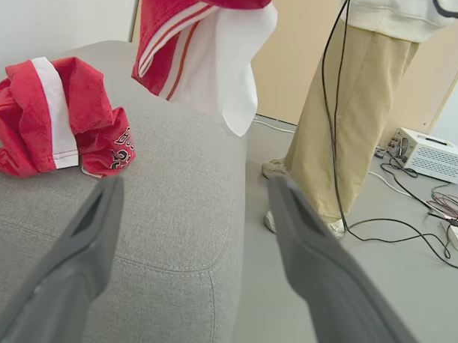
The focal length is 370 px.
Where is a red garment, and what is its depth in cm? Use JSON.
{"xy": [55, 121], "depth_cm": 41.0}
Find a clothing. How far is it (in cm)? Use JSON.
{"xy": [378, 58], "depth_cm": 92.1}
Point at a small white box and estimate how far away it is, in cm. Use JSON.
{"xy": [428, 155], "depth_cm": 207.9}
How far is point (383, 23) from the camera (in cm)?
89.4
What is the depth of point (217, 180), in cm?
57.2
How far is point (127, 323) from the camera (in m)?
0.40
